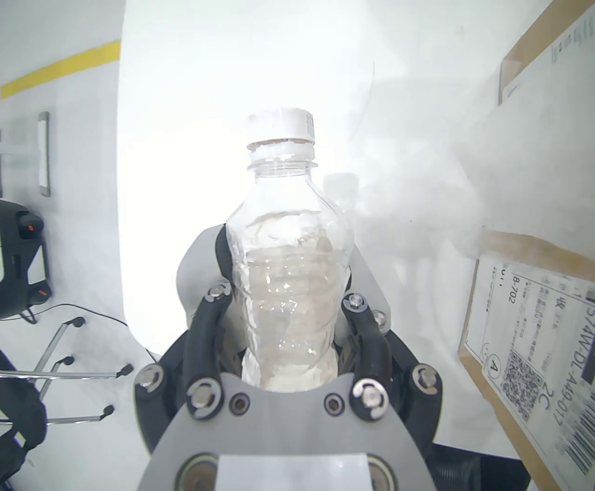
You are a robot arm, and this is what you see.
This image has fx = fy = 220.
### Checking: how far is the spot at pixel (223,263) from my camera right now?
10.0 centimetres

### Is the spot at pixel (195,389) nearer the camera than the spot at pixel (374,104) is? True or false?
True

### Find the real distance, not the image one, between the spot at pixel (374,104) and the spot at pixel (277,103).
8.3 centimetres

